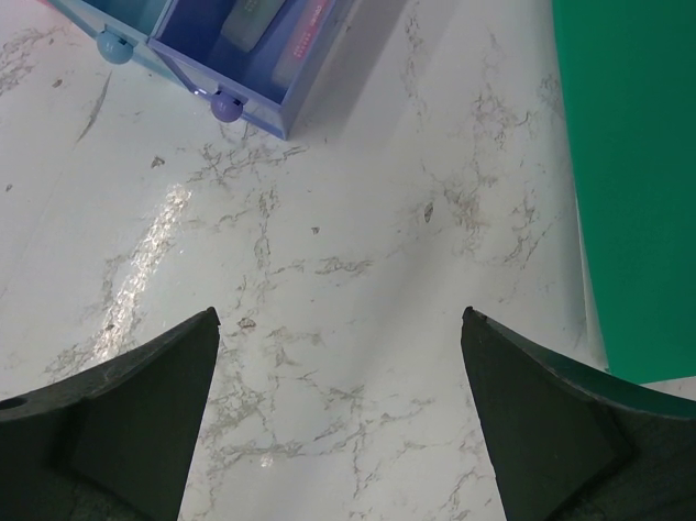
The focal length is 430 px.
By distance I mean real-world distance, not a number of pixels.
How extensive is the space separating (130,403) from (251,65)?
0.258 metres

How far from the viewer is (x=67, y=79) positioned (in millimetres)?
289

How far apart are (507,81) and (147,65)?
249 mm

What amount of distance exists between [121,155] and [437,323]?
25.1 cm

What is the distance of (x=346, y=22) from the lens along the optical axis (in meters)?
0.296

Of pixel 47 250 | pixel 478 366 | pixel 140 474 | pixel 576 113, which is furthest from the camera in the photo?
pixel 47 250

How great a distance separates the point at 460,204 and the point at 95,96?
264 millimetres

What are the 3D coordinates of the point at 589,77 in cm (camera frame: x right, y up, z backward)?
(15.3, 11.6, -27.0)

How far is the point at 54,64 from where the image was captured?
28.8 cm

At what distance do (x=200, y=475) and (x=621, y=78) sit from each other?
1.286ft

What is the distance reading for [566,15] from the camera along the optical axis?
0.269m

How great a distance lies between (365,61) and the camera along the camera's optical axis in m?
0.298

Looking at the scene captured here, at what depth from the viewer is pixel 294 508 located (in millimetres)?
314

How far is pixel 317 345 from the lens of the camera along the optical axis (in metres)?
0.308

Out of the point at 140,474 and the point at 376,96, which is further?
the point at 376,96

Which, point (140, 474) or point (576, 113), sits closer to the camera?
point (140, 474)

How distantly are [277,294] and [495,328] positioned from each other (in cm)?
20.4

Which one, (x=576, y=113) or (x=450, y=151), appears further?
(x=450, y=151)

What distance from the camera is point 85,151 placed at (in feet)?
0.959

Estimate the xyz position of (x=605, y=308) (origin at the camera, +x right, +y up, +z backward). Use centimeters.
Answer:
(16.2, -3.0, -26.9)

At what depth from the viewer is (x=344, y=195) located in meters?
0.303

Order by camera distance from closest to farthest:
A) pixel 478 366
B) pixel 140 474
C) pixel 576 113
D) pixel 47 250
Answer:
1. pixel 140 474
2. pixel 478 366
3. pixel 576 113
4. pixel 47 250

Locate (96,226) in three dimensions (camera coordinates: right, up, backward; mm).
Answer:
(-175, 23, -296)
